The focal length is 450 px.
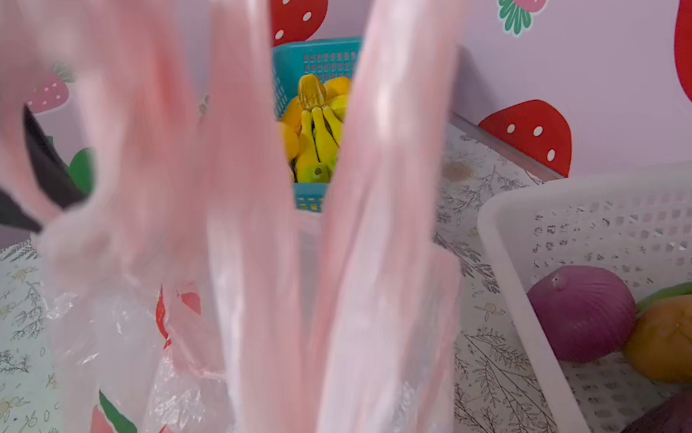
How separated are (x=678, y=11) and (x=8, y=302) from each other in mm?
731

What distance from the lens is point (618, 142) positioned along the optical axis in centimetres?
50.4

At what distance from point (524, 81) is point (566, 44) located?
7.1 centimetres

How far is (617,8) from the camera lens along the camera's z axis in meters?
0.460

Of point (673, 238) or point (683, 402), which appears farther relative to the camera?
point (673, 238)

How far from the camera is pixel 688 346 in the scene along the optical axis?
307mm

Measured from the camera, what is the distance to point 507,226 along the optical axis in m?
0.363

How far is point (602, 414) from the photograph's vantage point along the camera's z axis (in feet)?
1.088

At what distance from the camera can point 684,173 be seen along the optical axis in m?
0.367

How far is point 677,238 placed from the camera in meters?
0.385

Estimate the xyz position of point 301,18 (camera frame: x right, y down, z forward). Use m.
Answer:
(-0.073, -0.284, 0.701)

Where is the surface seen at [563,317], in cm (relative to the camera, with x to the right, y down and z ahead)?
(15.3, 6.9, 33.5)

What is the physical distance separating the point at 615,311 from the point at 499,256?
8.7cm

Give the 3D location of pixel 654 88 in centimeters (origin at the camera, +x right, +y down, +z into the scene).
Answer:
(28.6, -11.0, 45.5)

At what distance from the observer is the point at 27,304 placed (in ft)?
1.583

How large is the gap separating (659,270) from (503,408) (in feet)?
0.570

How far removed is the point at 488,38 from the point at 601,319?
1.322 feet

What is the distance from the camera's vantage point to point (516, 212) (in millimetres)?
363
